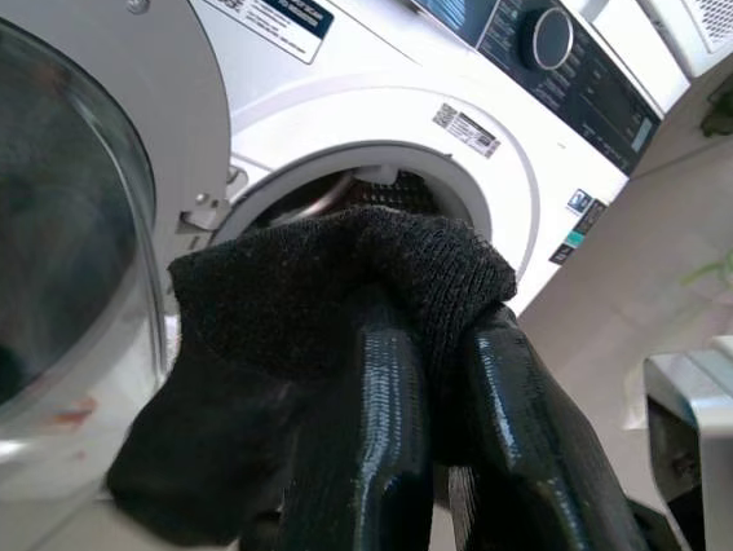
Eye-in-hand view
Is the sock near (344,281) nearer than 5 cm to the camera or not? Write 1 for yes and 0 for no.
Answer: 0
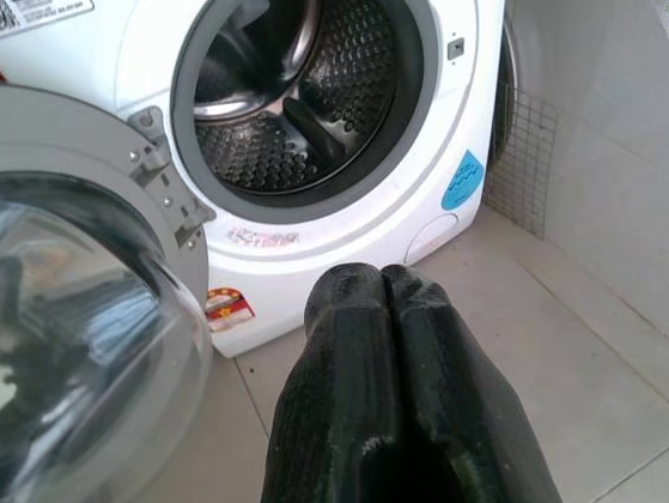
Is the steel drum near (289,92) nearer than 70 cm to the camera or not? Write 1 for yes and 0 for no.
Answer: 0
